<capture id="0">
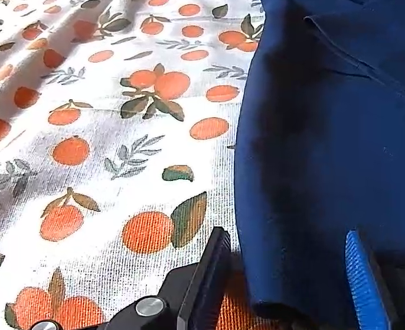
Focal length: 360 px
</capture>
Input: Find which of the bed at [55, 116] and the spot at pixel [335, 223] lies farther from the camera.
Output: the bed at [55, 116]
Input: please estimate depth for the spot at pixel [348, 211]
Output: about 13.8 cm
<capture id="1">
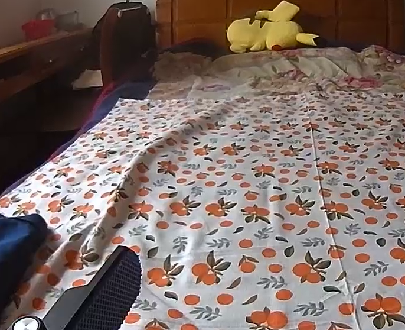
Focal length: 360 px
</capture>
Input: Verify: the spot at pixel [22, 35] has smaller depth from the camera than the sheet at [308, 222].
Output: no
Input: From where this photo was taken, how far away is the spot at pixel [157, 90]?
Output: about 146.3 cm
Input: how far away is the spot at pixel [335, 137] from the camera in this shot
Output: about 87.8 cm
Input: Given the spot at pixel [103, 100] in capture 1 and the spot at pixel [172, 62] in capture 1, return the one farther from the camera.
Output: the spot at pixel [172, 62] in capture 1
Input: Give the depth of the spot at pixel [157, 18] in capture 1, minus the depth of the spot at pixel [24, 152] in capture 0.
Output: 185.6 cm
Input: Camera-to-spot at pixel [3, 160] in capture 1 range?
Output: about 137.6 cm
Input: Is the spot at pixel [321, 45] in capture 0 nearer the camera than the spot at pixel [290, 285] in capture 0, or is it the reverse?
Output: the spot at pixel [290, 285] in capture 0
